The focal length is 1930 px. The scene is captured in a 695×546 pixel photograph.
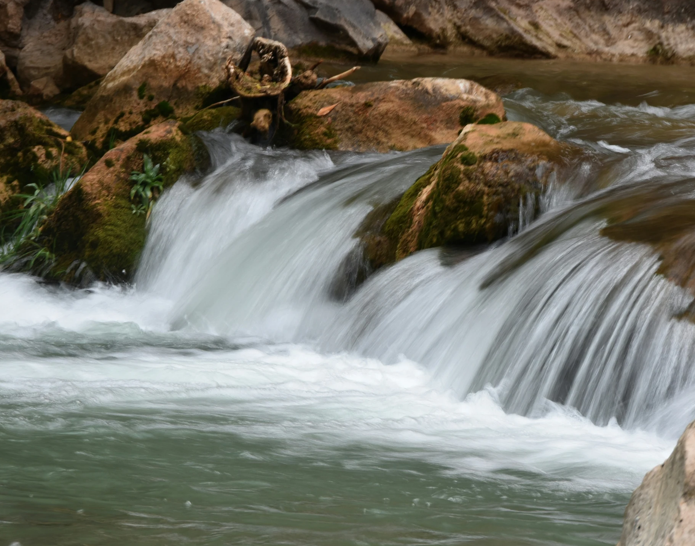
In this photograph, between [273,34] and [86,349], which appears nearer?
[86,349]

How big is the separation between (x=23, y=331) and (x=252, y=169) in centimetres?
317

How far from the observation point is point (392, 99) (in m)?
13.7

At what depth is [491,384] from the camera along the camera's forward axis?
26.7 ft

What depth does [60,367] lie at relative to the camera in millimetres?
8674

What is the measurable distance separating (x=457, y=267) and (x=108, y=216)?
3.32 metres

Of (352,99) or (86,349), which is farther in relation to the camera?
(352,99)

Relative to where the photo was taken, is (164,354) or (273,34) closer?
(164,354)

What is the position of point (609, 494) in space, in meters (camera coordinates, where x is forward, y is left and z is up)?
(5.72, -0.78, -0.66)

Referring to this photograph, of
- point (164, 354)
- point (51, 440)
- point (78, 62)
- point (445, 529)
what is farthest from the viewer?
point (78, 62)

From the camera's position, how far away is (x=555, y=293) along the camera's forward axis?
27.5 ft

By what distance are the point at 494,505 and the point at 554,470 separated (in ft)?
2.89

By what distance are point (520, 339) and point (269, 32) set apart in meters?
14.4

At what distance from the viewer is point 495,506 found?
5355mm

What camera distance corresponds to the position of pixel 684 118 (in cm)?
1644

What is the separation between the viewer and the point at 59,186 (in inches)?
527

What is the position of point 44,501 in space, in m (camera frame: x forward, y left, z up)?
(5.05, 0.79, -0.60)

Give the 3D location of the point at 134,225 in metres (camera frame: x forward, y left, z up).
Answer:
(12.48, 1.38, 0.31)

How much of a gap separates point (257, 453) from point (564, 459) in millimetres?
1058

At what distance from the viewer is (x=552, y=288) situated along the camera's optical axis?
846cm

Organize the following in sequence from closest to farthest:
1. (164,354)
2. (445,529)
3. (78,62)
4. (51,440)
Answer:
(445,529), (51,440), (164,354), (78,62)

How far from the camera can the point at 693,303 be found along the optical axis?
7.47 metres

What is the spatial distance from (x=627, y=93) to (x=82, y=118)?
6721mm
